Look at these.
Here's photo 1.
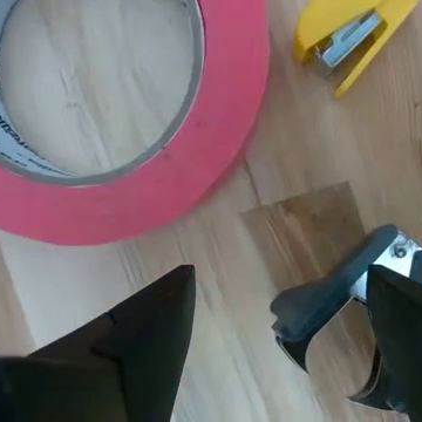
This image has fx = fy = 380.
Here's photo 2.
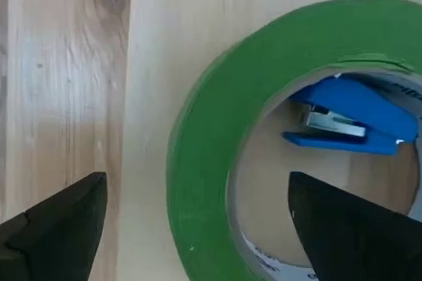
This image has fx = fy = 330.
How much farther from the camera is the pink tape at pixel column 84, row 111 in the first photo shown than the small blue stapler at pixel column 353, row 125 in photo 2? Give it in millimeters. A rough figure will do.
31 mm
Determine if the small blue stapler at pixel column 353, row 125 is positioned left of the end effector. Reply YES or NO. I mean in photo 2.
NO
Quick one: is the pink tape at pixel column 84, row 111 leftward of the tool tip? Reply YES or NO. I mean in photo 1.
YES
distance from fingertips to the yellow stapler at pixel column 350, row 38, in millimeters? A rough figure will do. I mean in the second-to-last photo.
about 76 mm
